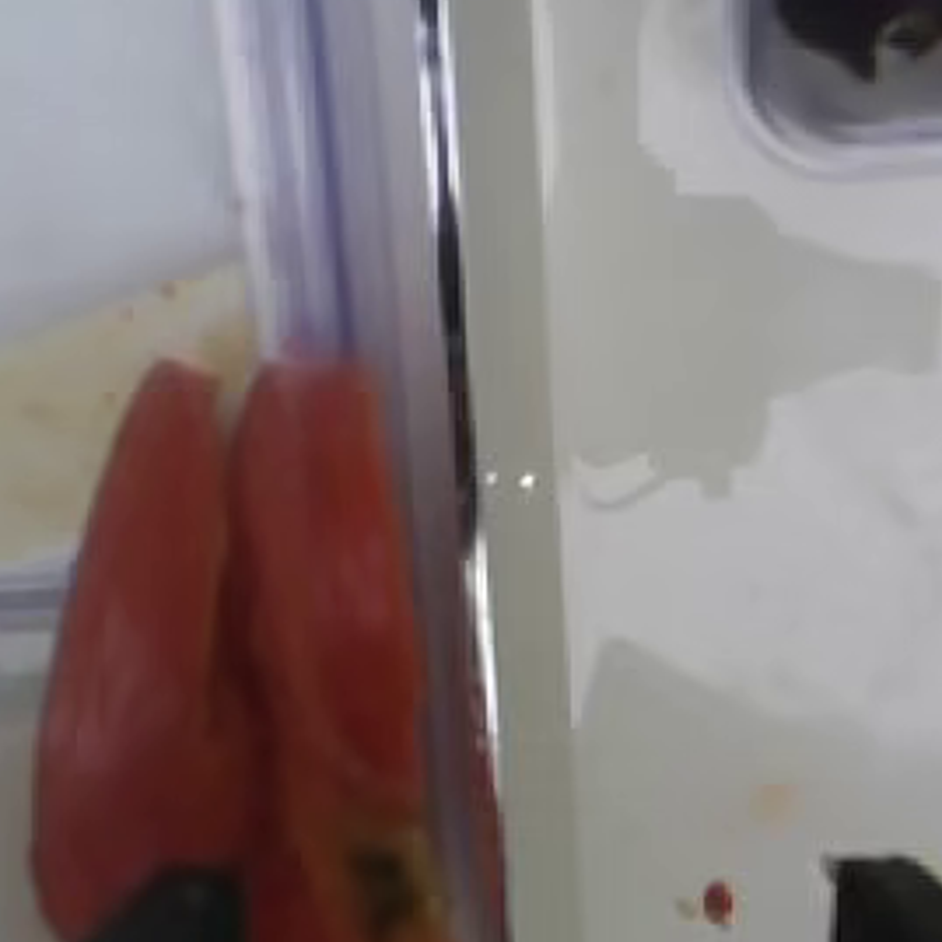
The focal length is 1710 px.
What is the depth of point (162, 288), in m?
0.189
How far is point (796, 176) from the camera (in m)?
0.184
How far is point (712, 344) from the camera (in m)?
0.190
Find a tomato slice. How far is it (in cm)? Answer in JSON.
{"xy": [148, 744], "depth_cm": 15.2}
